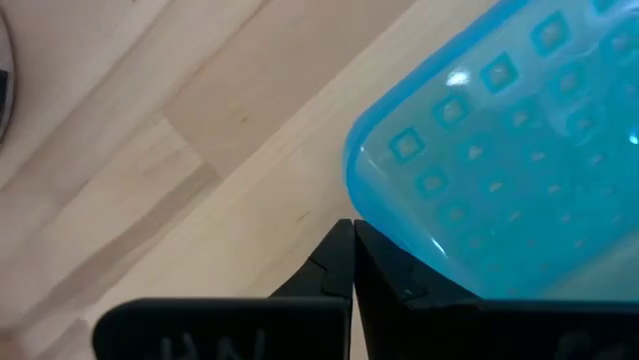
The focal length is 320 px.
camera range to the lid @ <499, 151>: 0.132 metres
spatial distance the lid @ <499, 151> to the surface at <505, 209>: 0.025 metres
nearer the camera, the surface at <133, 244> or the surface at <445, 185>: The surface at <445, 185>
